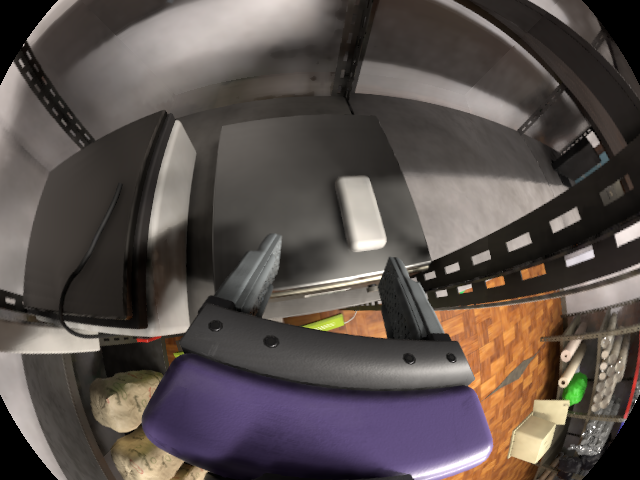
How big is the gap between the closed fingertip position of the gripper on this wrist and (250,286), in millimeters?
73

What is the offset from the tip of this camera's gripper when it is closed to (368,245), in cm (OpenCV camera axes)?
(3.8, -1.1, 5.0)

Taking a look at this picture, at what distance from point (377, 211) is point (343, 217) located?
3.6 cm

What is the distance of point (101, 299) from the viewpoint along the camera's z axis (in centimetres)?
13.9

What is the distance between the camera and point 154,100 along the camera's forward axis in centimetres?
41.6

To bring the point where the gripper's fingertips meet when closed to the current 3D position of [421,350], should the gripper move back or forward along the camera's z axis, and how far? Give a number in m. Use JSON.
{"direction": "back", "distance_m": 0.092}

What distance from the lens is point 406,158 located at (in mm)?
447

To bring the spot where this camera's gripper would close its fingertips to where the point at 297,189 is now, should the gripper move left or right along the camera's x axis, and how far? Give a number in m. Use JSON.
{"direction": "left", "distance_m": 0.034}

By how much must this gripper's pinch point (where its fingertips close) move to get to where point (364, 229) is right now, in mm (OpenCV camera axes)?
(34, -27, 52)

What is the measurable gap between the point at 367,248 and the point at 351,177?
3.11 inches

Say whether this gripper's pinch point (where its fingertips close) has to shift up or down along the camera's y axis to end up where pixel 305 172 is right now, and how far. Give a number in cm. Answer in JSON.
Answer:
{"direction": "up", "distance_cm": 9.6}

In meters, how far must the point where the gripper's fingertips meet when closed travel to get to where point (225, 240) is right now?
0.122

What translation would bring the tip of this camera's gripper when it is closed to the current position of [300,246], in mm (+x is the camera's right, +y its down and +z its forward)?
(-29, -10, 61)

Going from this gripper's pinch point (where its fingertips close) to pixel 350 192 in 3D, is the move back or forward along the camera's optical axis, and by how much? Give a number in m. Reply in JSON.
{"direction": "forward", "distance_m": 0.064}

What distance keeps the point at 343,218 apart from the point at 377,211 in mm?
36

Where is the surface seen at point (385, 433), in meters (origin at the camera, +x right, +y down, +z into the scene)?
(0.015, 0.045, 0.034)

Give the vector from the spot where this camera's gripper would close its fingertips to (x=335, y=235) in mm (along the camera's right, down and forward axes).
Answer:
(7, -21, 69)

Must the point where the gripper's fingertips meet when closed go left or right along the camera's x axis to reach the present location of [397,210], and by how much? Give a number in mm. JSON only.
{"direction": "right", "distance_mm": 82}

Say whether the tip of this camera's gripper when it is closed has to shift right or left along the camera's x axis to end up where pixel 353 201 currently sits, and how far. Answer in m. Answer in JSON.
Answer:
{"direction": "right", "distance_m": 0.025}

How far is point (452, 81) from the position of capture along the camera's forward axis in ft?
1.691
